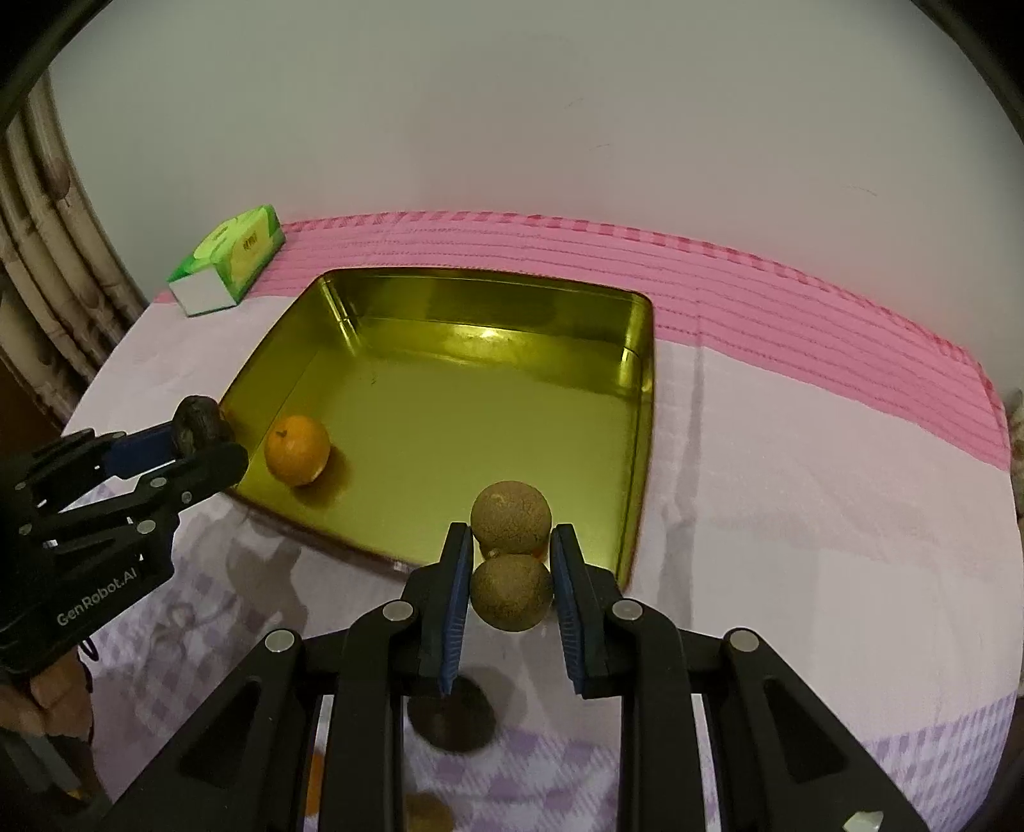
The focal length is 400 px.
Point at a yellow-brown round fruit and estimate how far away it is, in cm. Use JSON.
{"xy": [510, 518], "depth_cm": 11.3}
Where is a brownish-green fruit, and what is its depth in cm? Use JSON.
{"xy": [510, 587], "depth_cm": 10.4}
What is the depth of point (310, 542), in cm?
19.6
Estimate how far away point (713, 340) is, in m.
0.26
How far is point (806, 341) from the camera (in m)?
0.25
